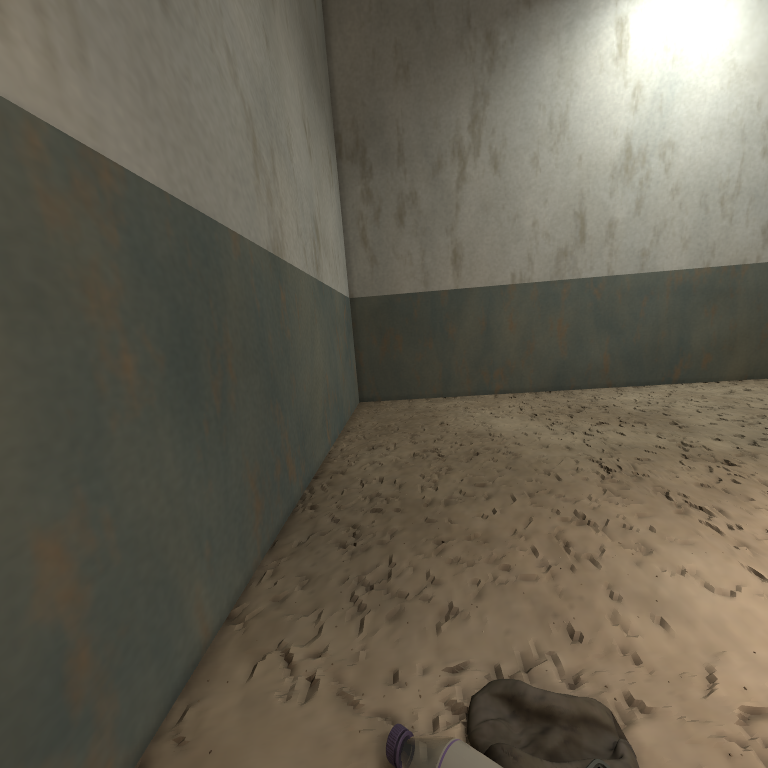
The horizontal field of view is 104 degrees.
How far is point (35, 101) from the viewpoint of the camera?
30.9 cm

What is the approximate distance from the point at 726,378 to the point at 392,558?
268.6 cm

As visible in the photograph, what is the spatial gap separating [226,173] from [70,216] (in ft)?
1.390

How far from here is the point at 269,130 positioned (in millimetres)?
897

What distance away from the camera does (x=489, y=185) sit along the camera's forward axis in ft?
6.196

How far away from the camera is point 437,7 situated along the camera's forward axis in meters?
1.739

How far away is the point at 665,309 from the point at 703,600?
6.926 ft

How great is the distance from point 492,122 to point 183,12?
1.891m

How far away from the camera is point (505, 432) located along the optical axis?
1.386 m

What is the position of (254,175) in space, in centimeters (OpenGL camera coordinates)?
(-34.2, 55.1, -78.3)

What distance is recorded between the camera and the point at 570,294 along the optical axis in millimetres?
1969

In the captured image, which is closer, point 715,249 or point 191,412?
point 191,412

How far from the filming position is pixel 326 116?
1.707 metres

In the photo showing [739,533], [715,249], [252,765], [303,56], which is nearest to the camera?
[252,765]

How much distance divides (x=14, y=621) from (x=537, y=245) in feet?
7.905

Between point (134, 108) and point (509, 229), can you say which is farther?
point (509, 229)

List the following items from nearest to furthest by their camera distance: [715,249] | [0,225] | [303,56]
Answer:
[0,225], [303,56], [715,249]

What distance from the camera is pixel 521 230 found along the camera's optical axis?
1.923 metres

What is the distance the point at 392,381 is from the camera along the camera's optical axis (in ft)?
7.070

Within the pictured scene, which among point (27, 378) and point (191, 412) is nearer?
point (27, 378)

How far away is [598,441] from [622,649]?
3.031 ft

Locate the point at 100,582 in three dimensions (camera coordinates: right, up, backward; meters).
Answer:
(-0.325, -0.227, -0.339)

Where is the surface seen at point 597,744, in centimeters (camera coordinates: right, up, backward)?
(24.9, -42.0, -34.5)
